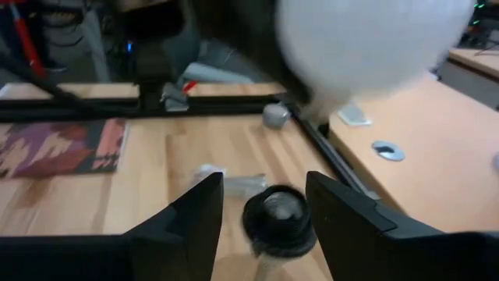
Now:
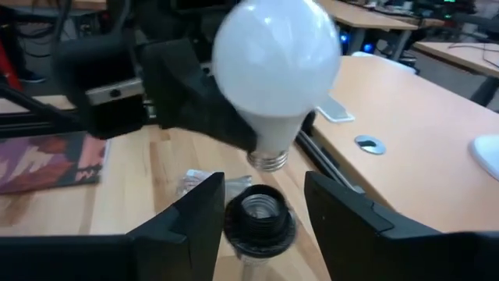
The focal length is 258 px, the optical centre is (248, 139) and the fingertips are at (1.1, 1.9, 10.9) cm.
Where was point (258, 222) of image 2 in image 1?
[278, 223]
